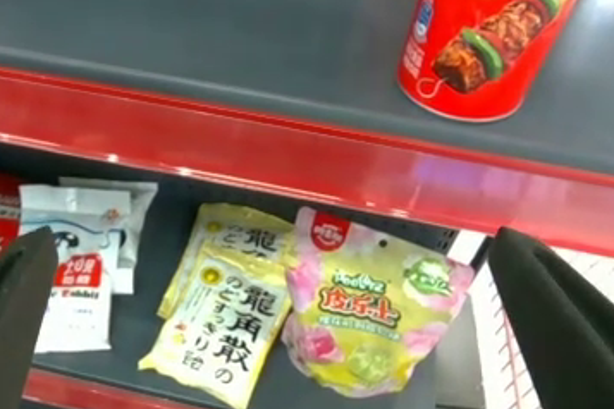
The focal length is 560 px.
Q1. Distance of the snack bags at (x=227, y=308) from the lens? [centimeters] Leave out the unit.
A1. 67.0

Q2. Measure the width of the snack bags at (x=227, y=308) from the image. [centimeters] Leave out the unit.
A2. 11.9

